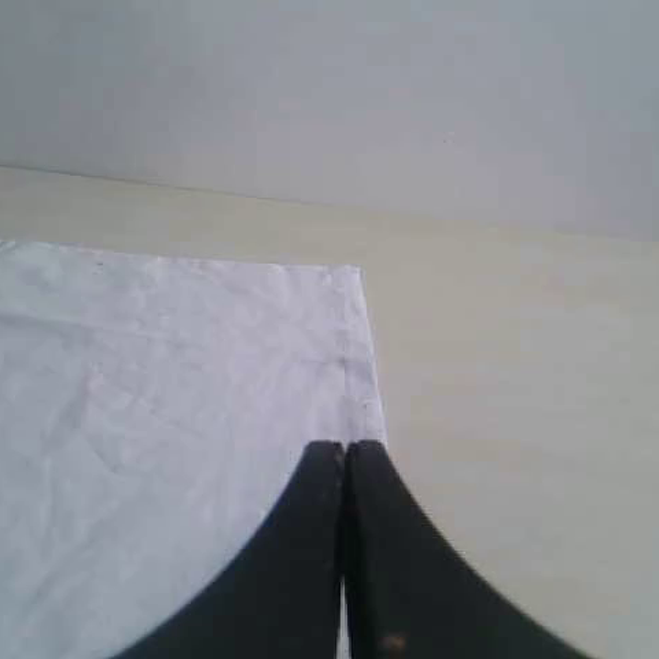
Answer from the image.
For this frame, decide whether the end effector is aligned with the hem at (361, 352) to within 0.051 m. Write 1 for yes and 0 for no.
0

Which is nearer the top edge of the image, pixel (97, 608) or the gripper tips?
the gripper tips

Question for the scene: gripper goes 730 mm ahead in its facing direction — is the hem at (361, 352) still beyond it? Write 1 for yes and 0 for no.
0

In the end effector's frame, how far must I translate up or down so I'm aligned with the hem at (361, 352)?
down by 0.119 m

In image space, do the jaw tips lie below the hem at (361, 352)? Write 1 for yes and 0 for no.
1

